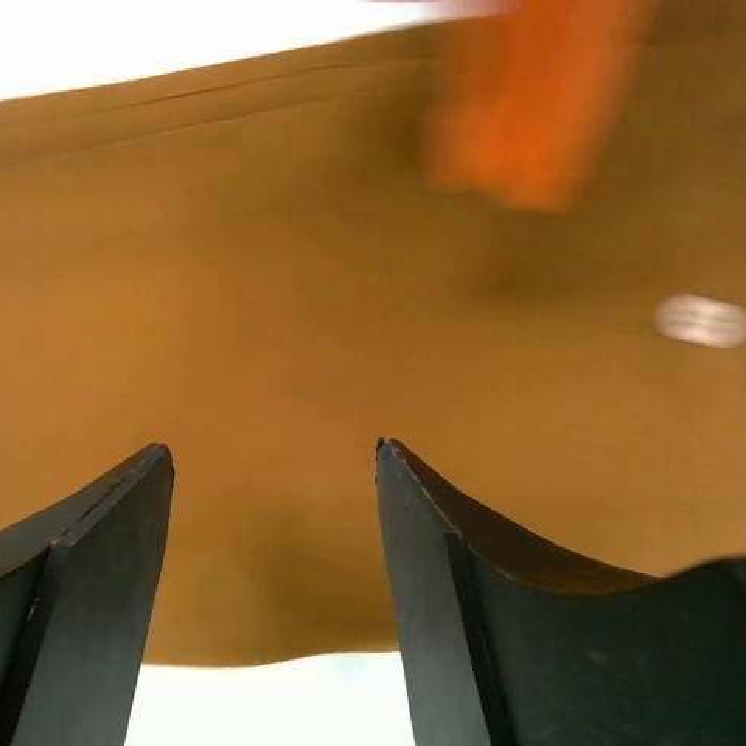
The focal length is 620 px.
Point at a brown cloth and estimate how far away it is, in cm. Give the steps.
Pixel: (261, 280)
Edge pixels: (268, 58), (336, 651)
Size in the image = √((336 - 268)² + (651 - 58)²) = 597 px
Real size ≈ 27.2 cm
Distance from the camera = focal length × real size / size in the image = 620 × 27.2 / 597 = 28.2 cm
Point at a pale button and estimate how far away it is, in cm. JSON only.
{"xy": [706, 317], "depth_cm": 22.3}
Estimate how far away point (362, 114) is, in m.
0.273
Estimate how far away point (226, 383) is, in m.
0.288
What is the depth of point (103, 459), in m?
0.307
